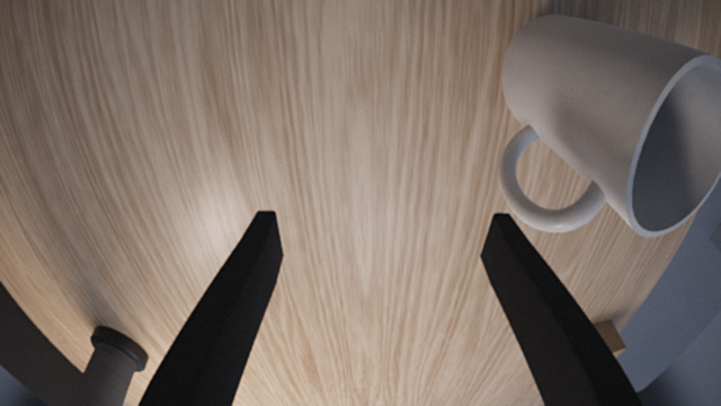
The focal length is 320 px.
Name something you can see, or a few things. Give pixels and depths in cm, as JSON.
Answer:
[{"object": "mug", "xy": [610, 118], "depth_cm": 8.5}]

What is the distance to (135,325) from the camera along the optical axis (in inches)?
11.95

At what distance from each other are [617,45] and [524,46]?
0.204 feet

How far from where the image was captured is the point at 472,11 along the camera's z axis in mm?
147

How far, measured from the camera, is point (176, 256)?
0.786ft

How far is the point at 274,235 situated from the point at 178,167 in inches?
5.22

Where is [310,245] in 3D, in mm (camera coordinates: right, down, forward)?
(-37, 31, 234)

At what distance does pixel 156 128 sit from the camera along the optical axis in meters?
0.18

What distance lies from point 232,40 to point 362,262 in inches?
7.01

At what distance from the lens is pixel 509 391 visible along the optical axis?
1.424 feet

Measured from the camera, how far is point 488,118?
0.601ft

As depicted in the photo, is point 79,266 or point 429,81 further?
point 79,266

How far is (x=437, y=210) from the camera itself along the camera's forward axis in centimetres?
22.0

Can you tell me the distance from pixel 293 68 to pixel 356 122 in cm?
4.8

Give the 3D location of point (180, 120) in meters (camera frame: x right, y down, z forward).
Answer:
(-0.112, -0.052, 0.176)

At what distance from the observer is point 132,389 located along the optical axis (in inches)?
17.29

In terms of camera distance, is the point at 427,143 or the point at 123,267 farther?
the point at 123,267
